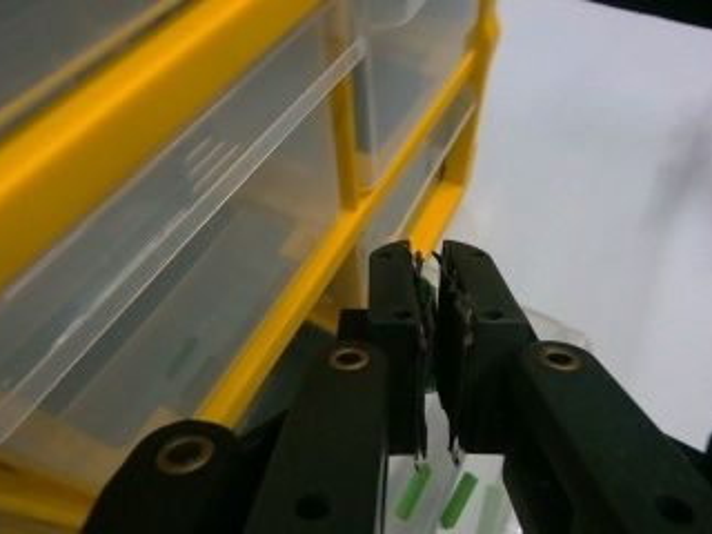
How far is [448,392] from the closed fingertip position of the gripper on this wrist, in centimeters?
2.9

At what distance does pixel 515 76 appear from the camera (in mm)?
421

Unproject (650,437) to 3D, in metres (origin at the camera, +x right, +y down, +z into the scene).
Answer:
(0.036, 0.021, 0.056)

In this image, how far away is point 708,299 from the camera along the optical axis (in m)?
0.29

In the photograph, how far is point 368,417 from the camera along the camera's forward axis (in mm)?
62

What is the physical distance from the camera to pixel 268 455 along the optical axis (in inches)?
2.70

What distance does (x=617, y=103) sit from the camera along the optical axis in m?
0.40

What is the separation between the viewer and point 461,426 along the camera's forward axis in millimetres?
81

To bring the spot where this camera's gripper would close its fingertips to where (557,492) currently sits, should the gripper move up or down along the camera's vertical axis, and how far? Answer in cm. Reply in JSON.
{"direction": "down", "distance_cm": 2.3}

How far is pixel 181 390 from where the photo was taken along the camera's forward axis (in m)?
0.12

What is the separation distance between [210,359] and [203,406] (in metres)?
0.01

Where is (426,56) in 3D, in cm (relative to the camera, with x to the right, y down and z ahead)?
(2.8, -8.4, 19.0)

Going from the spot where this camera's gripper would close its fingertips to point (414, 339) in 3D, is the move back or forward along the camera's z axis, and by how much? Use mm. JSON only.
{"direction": "back", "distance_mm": 33}

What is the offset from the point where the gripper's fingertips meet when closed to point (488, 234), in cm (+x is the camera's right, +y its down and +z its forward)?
(7.4, -2.9, 20.9)

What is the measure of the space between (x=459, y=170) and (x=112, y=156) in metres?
0.26

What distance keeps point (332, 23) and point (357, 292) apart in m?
0.13

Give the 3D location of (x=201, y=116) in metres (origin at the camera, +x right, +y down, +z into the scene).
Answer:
(-0.028, -0.027, 0.089)

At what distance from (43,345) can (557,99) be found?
1.384 ft

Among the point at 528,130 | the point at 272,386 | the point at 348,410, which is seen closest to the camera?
the point at 348,410

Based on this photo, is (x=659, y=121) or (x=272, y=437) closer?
(x=272, y=437)

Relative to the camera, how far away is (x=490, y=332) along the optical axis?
0.08 metres

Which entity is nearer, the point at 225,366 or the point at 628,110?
the point at 225,366

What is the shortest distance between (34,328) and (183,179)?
0.03 metres

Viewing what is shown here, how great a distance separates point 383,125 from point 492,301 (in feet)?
0.36

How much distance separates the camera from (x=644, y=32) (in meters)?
0.46

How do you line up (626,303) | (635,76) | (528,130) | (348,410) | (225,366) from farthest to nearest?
(635,76)
(528,130)
(626,303)
(225,366)
(348,410)

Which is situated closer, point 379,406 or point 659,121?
point 379,406
